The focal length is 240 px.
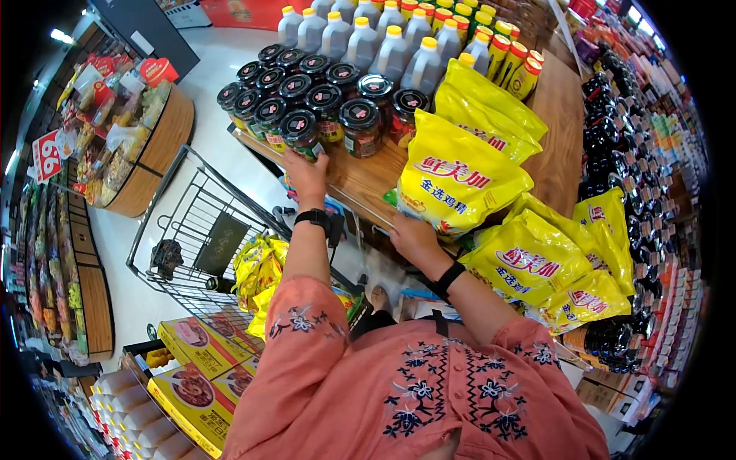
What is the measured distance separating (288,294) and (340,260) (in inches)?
45.03

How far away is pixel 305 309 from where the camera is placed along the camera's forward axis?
309mm

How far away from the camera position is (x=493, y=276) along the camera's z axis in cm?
38.9

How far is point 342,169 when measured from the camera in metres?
0.589

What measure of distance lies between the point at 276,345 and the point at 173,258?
0.705 meters

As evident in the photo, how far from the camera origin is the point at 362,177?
58.4 centimetres

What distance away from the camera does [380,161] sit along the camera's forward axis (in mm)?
604

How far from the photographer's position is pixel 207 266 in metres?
0.814

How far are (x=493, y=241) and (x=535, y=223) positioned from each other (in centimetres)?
8.8

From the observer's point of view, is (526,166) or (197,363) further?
(197,363)

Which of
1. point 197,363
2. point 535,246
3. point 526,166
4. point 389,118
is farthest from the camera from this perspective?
point 197,363

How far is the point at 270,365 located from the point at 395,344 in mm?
185

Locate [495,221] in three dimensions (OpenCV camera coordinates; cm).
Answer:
(30.1, -1.5, 44.0)

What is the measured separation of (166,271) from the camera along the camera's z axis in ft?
2.054

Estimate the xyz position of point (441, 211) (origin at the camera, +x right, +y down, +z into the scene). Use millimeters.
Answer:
(170, -33, 439)

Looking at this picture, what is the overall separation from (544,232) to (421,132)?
0.249 metres

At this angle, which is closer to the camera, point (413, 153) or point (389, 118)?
point (413, 153)

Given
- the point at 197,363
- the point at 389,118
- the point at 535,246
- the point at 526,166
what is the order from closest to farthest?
the point at 535,246, the point at 526,166, the point at 389,118, the point at 197,363

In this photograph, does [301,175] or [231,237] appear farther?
[231,237]

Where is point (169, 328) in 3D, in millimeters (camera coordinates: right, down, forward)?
(-918, 496, 820)

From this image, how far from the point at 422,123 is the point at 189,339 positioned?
1.341m

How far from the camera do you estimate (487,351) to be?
0.287m

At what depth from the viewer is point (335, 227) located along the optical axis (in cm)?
49.0
